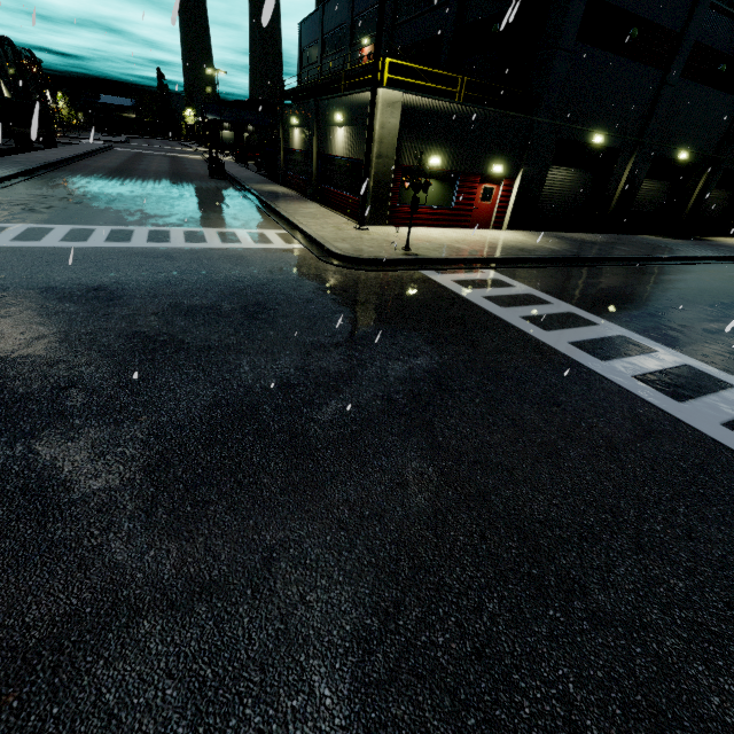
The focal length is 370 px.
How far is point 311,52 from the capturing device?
1628 inches

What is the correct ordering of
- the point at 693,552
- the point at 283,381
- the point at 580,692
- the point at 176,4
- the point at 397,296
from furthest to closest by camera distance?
the point at 397,296 → the point at 283,381 → the point at 693,552 → the point at 580,692 → the point at 176,4

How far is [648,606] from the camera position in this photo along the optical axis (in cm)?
306

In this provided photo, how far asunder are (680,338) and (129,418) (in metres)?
11.2

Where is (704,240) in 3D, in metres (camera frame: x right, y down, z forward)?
(23.41, -8.78, 25.44)

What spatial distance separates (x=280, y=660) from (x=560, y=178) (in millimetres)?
23853

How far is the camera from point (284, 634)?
102 inches

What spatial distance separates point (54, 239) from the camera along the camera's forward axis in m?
10.3

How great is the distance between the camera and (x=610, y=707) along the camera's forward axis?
244 cm

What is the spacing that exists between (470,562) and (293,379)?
132 inches

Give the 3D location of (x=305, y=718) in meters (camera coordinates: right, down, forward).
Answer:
(-0.37, 2.14, 2.23)

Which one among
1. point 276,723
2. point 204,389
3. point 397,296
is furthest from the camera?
point 397,296

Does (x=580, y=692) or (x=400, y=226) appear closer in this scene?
(x=580, y=692)

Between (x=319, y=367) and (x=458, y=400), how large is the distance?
2189mm

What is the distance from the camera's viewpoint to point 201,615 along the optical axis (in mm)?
2650

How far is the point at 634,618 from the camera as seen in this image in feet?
9.70

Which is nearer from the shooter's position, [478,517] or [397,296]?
[478,517]

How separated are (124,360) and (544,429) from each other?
6074 millimetres

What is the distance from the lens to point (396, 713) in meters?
2.29

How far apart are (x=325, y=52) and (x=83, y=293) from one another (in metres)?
43.6

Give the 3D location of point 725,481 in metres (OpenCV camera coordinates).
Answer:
(4.39, 1.40, 4.50)

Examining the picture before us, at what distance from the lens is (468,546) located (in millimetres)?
3357

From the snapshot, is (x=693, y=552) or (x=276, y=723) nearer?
(x=276, y=723)
